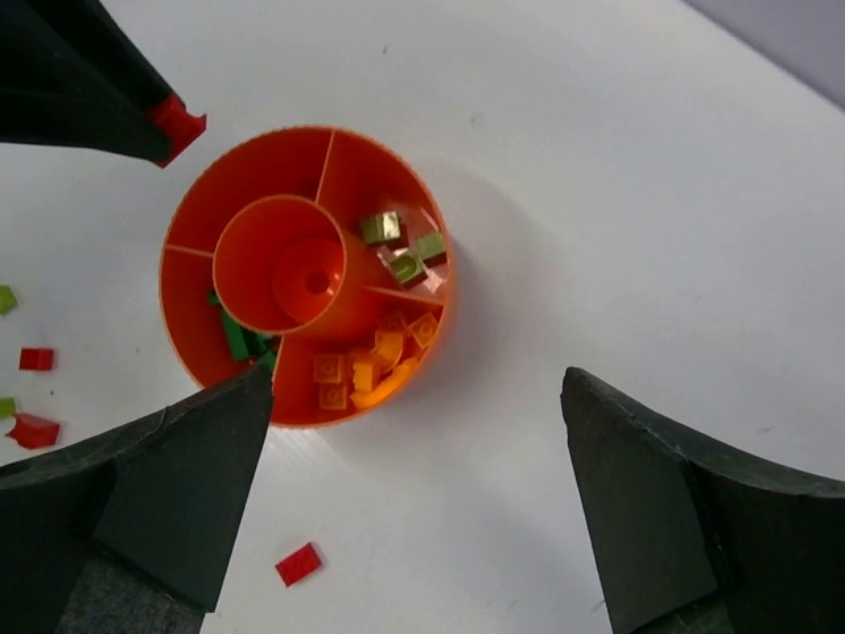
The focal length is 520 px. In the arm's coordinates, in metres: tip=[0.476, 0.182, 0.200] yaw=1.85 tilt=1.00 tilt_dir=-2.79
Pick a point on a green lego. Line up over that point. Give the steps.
Green lego: at (7, 297)
Spot straight below the gripper: (460, 378)
Gap right in the picture ≈ -0.328 m
Gap up in the picture ≈ 0.057 m
Picture right, in the arm's axes = (cos(yaw), sin(yaw)) = (cos(1.85), sin(1.85)) = (-0.276, 0.961)
Picture up, in the arm's axes = (-sin(yaw), cos(yaw)) = (-0.961, -0.276)
Move = gap right × picture right + gap up × picture up = -0.328 × (-0.276, 0.961) + 0.057 × (-0.961, -0.276) = (0.036, -0.331) m
Target = tip + move = (0.476, 0.182) + (0.036, -0.331) = (0.512, -0.149) m
Length of the move = √(0.036² + (-0.331)²) = 0.333 m
Lined up to begin with (within 0.02 m)? 0.333 ≥ 0.02, so no
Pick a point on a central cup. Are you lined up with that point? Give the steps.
Central cup: at (292, 271)
Spot straight below the gripper: (460, 378)
Gap right in the picture ≈ -0.087 m
Gap up in the picture ≈ 0.057 m
Picture right, in the arm's axes = (cos(yaw), sin(yaw)) = (cos(1.85), sin(1.85)) = (-0.276, 0.961)
Picture up, in the arm's axes = (-sin(yaw), cos(yaw)) = (-0.961, -0.276)
Move = gap right × picture right + gap up × picture up = -0.087 × (-0.276, 0.961) + 0.057 × (-0.961, -0.276) = (-0.031, -0.099) m
Target = tip + move = (0.476, 0.182) + (-0.031, -0.099) = (0.445, 0.083) m
Length of the move = √((-0.031)² + (-0.099)²) = 0.104 m
Lined up (within 0.02 m)? 0.104 ≥ 0.02, so no
